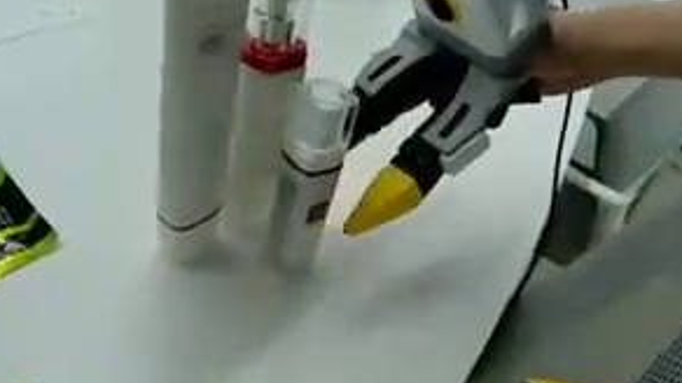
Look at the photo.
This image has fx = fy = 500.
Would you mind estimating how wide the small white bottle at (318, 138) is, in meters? 0.030 m
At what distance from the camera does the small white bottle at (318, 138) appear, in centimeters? 25.1 cm
